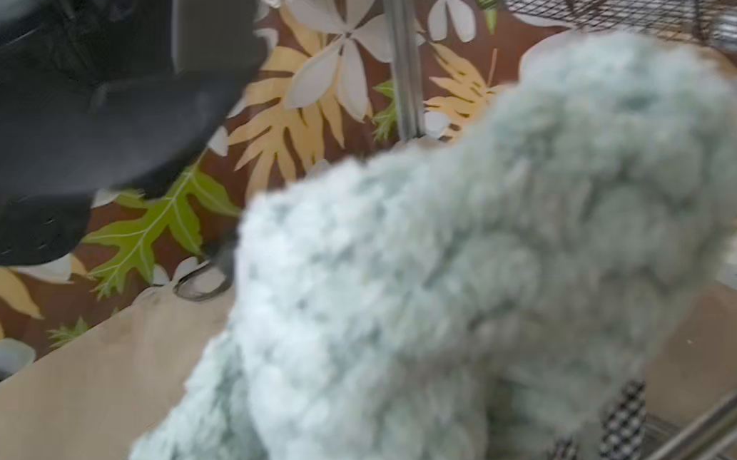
1. Which has the larger depth value, the spot at 519,3 or the spot at 426,125?
the spot at 426,125
2. Guess how far the spot at 257,112 is from the lens. I need it in mm. Roughly is fine.
730 mm
3. 89 mm — is the spot at 346,183 closer than that to the camera? (yes/no)
yes
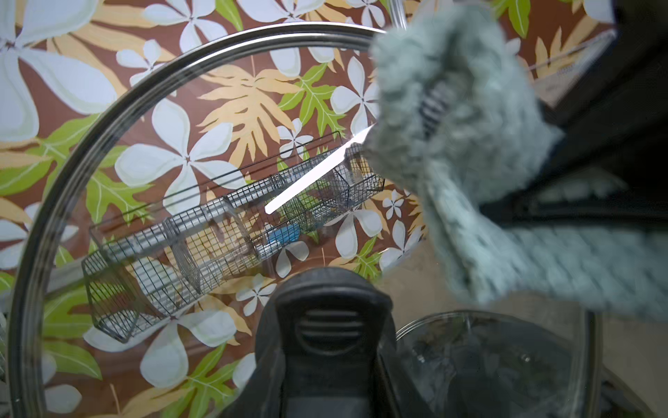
4. Which has the larger depth value, the spot at 541,171 or the spot at 145,31?
the spot at 145,31
5. Guess how far the spot at 403,203 is from the lens. I need it in mm. Roughly is fine.
838 mm
6. 100 mm — is the spot at 437,241 closer than that to the camera? (yes/no)
yes
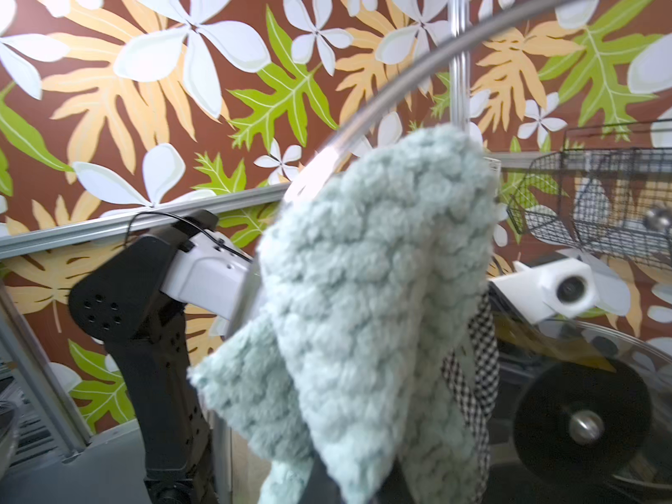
7. Which has the larger depth value, the soft cloth at 370,305 or the spot at 159,208?
the spot at 159,208
8. Guess how far the spot at 671,81 is from the lens. I need it in mm. Roughly is fine.
382 mm
9. 1000 mm — is the spot at 549,181 closer than that to the camera? (yes/no)
yes
